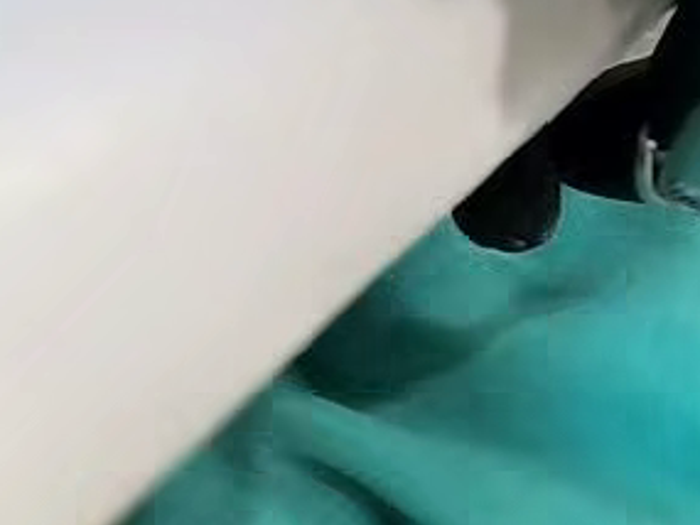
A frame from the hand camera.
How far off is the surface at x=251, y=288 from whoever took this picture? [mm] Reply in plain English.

About 59 mm.

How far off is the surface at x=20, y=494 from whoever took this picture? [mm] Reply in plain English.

About 51 mm.

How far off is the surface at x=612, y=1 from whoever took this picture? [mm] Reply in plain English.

About 75 mm.

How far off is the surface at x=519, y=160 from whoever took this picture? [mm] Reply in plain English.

About 103 mm.

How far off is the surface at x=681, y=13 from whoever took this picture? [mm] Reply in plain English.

About 81 mm.

